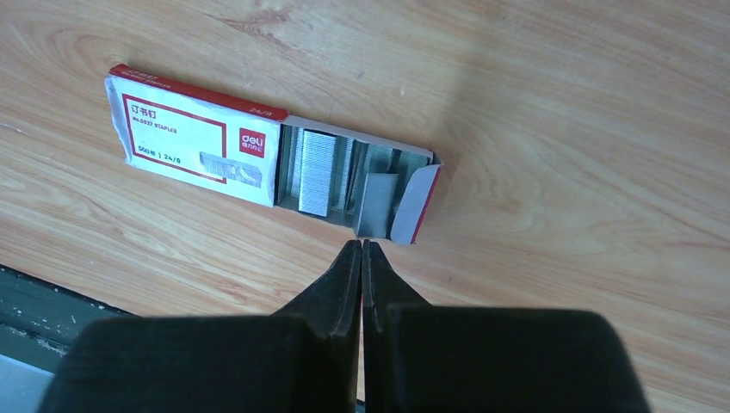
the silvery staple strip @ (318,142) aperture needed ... 1.2 cm
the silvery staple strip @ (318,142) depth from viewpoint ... 13.3 cm
